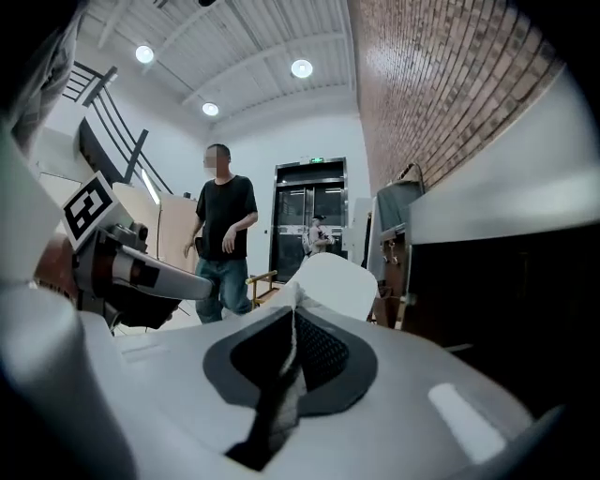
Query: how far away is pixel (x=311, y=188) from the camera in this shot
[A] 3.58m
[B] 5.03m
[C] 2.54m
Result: A
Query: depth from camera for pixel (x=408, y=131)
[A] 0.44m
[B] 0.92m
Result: B
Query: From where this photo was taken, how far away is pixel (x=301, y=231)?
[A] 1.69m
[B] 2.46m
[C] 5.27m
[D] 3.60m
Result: D
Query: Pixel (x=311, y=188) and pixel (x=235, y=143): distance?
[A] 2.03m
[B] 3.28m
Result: B
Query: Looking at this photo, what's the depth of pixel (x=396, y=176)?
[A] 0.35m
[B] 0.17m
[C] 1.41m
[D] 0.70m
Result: C
